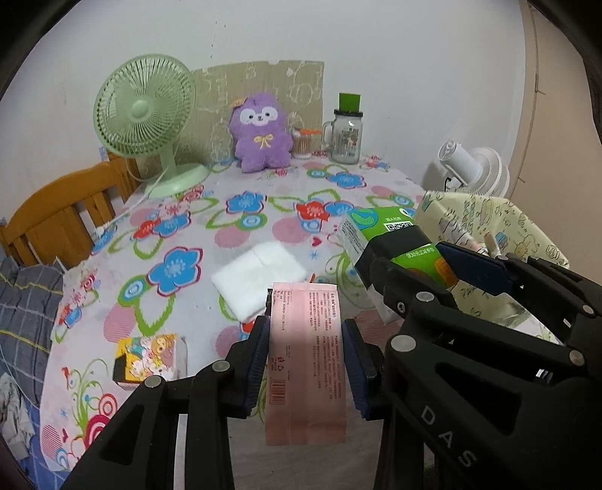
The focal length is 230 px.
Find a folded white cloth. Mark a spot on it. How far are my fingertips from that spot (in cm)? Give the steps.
Where the fingertips would meet: pixel (303, 324), depth ≈ 13.1 cm
Folded white cloth: pixel (260, 279), depth ≈ 23.3 cm
Ahead = object depth - fingertip depth = 23.3 - 13.1 = 10.2 cm
Right of the fingertips ≈ -4.4 cm
Down from the fingertips ≈ -1.9 cm
Total distance = √(ahead² + right² + down²) = √(10.2² + (-4.4)² + (-1.9)²) = 11.3 cm
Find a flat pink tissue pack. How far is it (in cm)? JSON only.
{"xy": [306, 362], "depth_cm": 10.7}
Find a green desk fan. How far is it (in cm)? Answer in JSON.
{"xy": [147, 113], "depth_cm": 27.8}
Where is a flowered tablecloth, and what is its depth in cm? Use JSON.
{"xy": [177, 264], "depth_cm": 28.1}
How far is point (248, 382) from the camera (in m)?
0.071
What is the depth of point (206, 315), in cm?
22.5
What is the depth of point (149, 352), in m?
0.162
